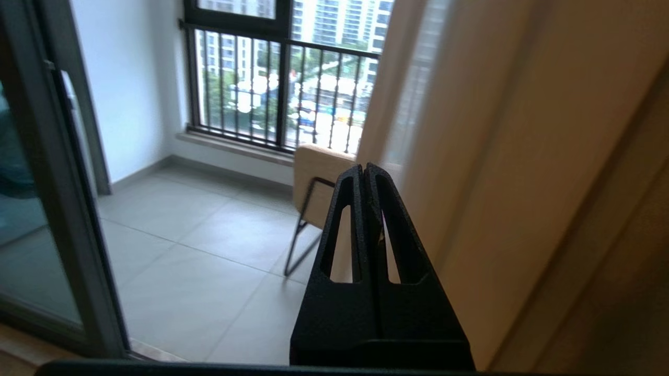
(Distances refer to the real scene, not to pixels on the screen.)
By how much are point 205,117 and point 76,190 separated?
1776mm

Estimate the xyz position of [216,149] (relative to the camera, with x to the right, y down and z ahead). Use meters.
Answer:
(-0.923, -0.322, 2.588)

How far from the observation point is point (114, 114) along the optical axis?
2.192 meters

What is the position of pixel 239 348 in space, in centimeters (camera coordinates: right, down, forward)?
(-41.3, 67.3, 143.7)

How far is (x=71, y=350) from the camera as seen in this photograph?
1.279 m

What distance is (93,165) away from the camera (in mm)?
2149

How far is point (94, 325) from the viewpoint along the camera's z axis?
45.63 inches

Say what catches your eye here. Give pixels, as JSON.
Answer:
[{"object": "curtains", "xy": [470, 131]}]

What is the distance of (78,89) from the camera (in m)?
1.953

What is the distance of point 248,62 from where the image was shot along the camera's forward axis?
2354 millimetres

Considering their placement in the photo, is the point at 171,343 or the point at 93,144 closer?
the point at 171,343

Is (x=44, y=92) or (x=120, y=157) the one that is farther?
(x=120, y=157)

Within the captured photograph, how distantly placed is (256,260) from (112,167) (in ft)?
4.189

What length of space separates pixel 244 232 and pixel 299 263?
448 mm

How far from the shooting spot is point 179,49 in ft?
7.790

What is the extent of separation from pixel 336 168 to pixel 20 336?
1415 mm

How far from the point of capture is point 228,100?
8.284 ft

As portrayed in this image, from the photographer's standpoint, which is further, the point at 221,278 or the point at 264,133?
the point at 264,133
